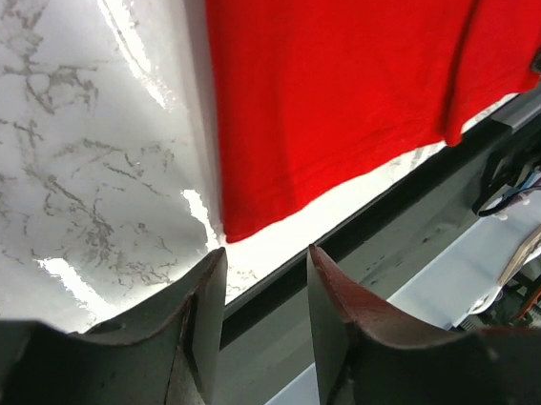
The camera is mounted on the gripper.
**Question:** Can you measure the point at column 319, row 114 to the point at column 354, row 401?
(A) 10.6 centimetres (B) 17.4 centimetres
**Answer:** (A) 10.6 centimetres

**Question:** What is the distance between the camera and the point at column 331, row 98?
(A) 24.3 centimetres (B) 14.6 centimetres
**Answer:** (B) 14.6 centimetres

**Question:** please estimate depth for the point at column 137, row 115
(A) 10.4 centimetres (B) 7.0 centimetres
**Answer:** (A) 10.4 centimetres

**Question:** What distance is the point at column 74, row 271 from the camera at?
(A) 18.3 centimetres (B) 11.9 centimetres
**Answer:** (B) 11.9 centimetres

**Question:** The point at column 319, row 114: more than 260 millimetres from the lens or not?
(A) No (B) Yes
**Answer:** (A) No

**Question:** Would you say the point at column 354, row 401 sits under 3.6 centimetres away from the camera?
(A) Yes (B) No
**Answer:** (B) No

